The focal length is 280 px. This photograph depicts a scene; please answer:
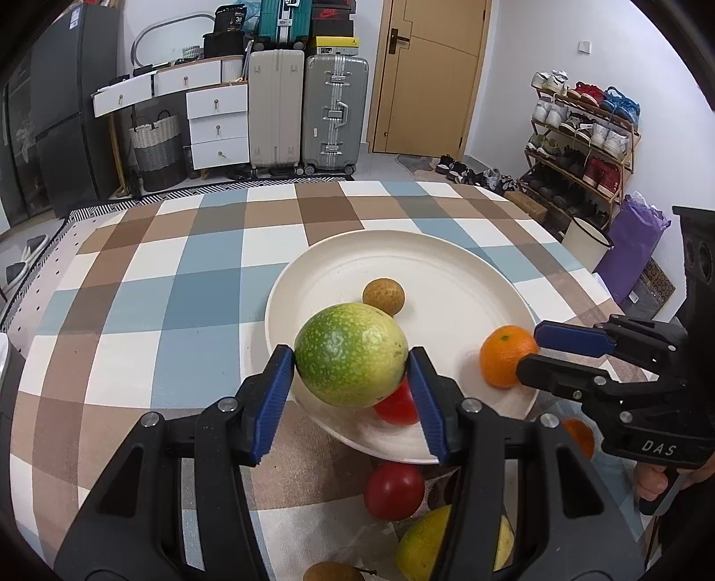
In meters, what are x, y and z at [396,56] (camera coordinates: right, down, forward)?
(0.425, -2.047, 1.879)

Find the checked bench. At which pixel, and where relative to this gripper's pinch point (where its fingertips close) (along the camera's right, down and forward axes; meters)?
(134,313), offset (-0.210, -0.002, 0.076)

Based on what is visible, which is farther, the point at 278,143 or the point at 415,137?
the point at 415,137

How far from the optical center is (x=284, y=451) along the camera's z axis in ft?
0.48

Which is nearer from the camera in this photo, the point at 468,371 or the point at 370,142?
the point at 468,371

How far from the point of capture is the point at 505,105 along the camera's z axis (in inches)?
77.39

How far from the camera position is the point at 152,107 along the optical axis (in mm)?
1429

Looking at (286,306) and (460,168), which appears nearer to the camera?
(286,306)

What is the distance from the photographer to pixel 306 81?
1486 millimetres

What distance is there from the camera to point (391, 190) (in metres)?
0.45

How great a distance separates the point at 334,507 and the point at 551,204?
2.00 meters

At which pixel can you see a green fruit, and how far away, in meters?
(351, 355), 0.110 meters

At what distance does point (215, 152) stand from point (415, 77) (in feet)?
6.38

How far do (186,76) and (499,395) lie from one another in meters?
1.90

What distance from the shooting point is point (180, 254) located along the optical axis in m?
0.28

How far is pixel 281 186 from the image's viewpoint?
42.5 centimetres

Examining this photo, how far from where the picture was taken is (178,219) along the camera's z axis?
0.33 metres

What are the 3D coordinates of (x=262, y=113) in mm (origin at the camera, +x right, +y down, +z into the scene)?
(-583, -1106, 1520)

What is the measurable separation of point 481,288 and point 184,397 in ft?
0.94
